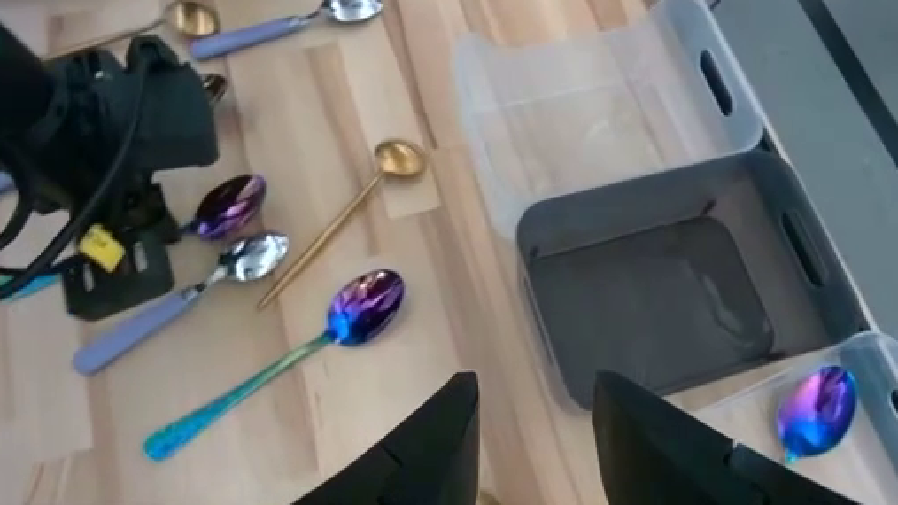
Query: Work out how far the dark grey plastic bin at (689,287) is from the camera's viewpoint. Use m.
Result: It's about 0.440 m away.
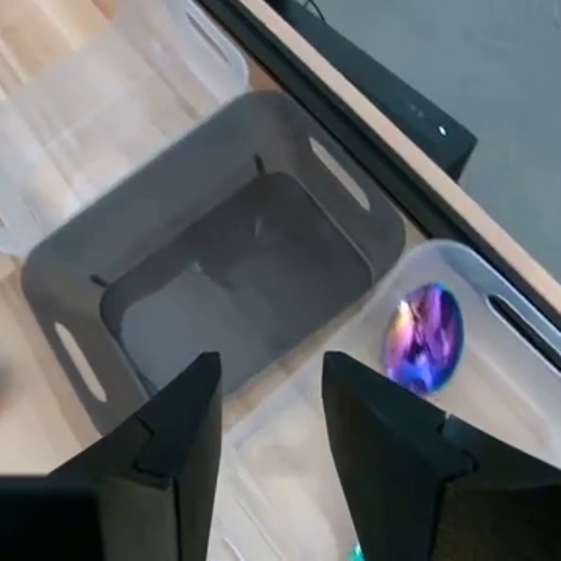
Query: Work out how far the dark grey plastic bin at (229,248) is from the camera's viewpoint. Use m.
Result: It's about 0.366 m away.
